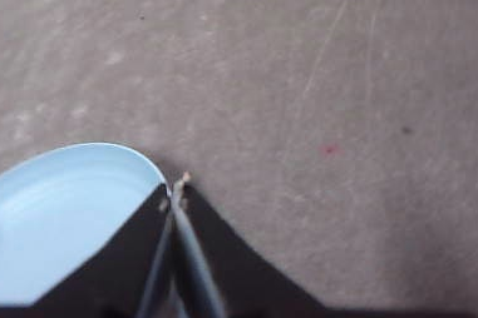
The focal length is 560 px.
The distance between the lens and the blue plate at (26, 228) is 35 centimeters.
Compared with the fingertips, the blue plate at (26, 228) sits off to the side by 9 centimeters left.
